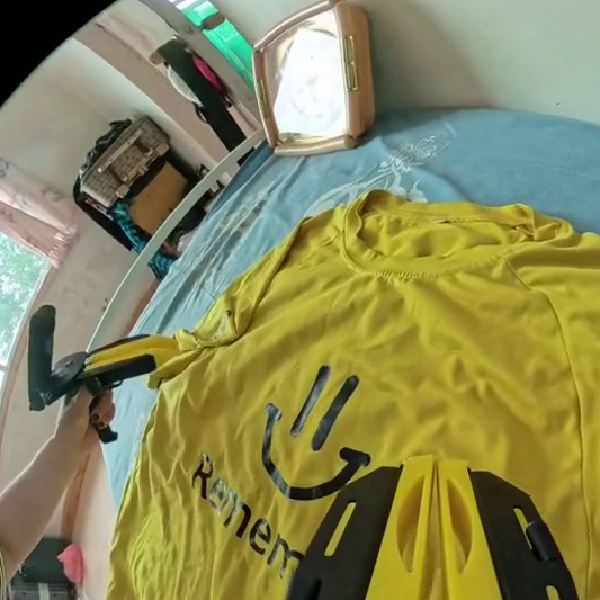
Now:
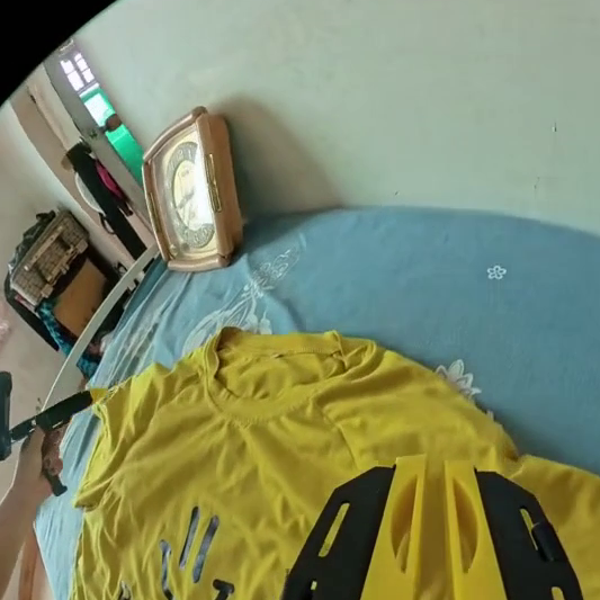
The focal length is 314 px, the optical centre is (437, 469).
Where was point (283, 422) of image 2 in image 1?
[459, 279]
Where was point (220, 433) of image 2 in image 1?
[366, 288]
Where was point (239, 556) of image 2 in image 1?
[384, 422]
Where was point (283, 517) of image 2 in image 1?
[454, 380]
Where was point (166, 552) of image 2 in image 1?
[273, 417]
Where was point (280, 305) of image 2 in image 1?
[437, 178]
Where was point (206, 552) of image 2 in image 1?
[336, 415]
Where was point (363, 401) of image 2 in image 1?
[567, 270]
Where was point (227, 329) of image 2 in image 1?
[374, 192]
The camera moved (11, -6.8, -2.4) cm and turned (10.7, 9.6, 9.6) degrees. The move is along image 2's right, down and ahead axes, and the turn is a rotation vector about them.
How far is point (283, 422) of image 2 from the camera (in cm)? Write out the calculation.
Match in image 1: (459, 279)
Lens distortion: too large to triangulate
Depth by eye ~ 30.0 cm
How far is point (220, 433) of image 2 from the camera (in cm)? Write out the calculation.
Match in image 1: (366, 288)
Lens distortion: too large to triangulate
Depth by eye ~ 31.9 cm
